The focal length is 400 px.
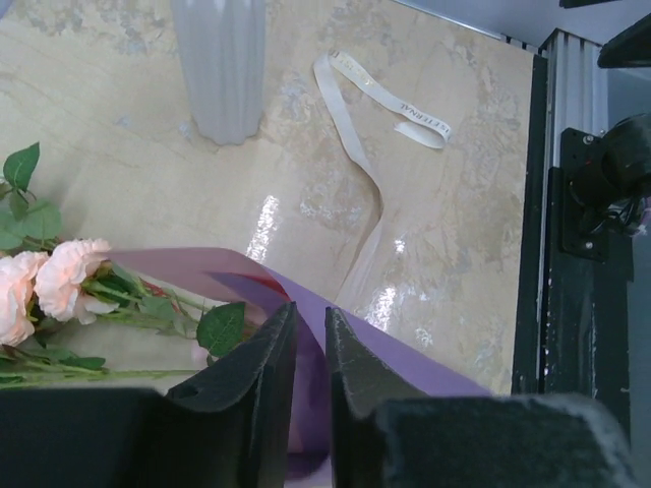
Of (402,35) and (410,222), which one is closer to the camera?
(410,222)

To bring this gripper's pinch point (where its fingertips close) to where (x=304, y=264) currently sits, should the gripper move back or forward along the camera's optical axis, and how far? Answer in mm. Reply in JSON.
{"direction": "forward", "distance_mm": 308}

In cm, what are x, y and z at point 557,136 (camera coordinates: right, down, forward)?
(33.5, -16.4, 58.3)

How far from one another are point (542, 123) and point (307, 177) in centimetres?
37.9

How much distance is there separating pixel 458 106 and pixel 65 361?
0.567 metres

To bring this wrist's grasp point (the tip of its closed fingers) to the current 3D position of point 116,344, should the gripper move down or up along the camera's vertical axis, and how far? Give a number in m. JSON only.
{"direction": "down", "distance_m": 0.073}

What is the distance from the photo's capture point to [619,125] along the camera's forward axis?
1.494ft

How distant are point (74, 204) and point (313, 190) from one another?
265 millimetres

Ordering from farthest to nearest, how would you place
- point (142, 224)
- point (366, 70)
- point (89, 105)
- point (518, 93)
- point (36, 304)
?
point (518, 93), point (366, 70), point (89, 105), point (142, 224), point (36, 304)

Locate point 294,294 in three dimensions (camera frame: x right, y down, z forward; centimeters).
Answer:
(-1.7, 2.2, 18.3)

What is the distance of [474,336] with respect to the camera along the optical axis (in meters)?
0.471

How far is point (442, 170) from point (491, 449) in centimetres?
53.5

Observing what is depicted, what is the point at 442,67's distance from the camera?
58.8 cm

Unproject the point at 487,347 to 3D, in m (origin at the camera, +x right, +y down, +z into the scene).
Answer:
(0.185, 0.119, 0.470)

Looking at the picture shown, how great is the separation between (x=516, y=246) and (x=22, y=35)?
66.7 cm

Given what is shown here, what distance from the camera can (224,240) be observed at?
1.467ft

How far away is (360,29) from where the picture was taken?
579 millimetres

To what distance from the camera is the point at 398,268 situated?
0.478 meters

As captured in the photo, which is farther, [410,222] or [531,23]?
[531,23]

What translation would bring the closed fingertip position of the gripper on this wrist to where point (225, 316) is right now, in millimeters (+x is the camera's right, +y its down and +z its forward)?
(-81, 33, 181)

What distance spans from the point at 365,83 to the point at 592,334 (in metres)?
0.443

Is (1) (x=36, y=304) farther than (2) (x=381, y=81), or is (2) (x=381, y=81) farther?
(2) (x=381, y=81)

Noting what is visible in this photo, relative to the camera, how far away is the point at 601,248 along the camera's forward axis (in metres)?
0.530

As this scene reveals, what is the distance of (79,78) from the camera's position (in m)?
0.471

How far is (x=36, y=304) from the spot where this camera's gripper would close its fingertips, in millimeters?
307

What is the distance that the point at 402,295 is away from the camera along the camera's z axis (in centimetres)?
46.8

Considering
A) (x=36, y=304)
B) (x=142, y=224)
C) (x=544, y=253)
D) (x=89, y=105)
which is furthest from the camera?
(x=544, y=253)
